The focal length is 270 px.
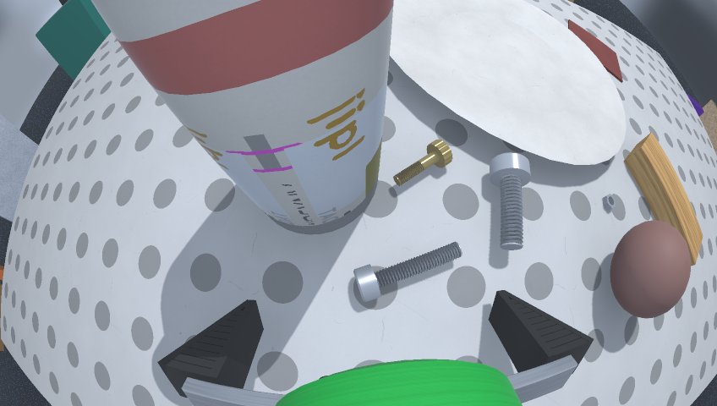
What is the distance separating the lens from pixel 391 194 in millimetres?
136

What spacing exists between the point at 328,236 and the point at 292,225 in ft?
0.07

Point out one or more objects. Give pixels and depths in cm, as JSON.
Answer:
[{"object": "tile", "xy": [599, 50], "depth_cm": 19.9}, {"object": "nut", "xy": [609, 202], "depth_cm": 12.5}, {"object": "block", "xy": [653, 191], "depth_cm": 12.1}, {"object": "ball", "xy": [643, 268], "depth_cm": 7.7}, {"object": "bolt", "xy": [402, 270], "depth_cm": 11.2}, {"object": "plate", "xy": [511, 75], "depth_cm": 16.5}]

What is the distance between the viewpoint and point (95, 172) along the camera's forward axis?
15.0cm

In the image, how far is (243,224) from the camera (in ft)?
0.43

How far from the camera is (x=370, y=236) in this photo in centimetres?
12.8

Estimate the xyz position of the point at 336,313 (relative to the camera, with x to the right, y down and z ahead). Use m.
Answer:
(-0.010, 0.050, 0.115)

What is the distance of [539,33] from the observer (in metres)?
0.19

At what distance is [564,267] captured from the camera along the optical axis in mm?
118

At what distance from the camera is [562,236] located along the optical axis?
4.89 inches

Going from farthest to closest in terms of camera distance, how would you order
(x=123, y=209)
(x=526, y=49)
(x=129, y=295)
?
(x=526, y=49)
(x=123, y=209)
(x=129, y=295)

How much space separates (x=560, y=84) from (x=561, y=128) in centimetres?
6.5

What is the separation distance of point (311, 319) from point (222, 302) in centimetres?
4.7

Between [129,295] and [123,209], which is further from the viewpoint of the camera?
[123,209]

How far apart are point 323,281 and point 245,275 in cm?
3.9

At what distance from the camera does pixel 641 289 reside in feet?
0.25

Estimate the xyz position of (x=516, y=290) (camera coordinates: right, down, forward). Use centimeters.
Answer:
(8.0, 4.4, 11.5)
